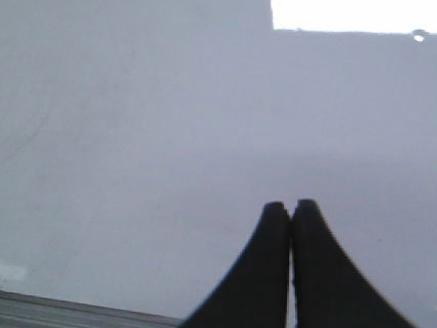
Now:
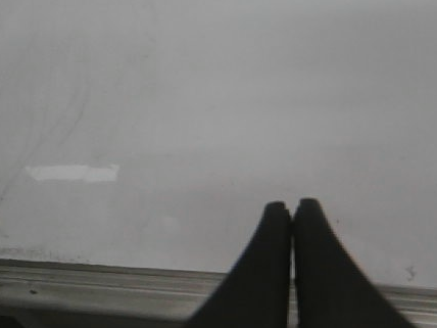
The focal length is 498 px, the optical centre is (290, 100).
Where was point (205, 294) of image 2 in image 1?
out of view
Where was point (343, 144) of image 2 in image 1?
[294, 191]
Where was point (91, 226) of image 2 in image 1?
[15, 248]
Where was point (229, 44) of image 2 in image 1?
[200, 84]
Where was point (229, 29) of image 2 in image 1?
[203, 70]
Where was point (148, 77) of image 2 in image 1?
[114, 104]
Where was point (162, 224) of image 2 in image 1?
[93, 254]
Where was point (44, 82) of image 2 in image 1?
[7, 96]
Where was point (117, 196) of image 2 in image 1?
[52, 219]
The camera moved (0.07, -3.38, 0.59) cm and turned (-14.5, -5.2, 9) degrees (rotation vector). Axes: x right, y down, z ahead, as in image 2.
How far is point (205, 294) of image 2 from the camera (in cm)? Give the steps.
Match in image 1: out of view, so can't triangulate
Depth by eye: about 20.3 cm
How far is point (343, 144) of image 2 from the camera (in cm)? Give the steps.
Match in image 1: (294, 191)
Lens distortion: small
Corrected for the turn = (294, 191) rotated by (14.5, 5.2, -9) degrees = (343, 59)
Parallax in y = 59 - 144 = -85 px
Pixels from centre = 59 - 100 = -41 px
Depth = (focal length * move down - pixels from centre * move ahead) / parallax = (498 * (-3.38) - (-41) * 0.59) / (-85) = (-1683.24 - (-24.19)) / (-85) = -1659.05 / (-85) = 19.5 cm
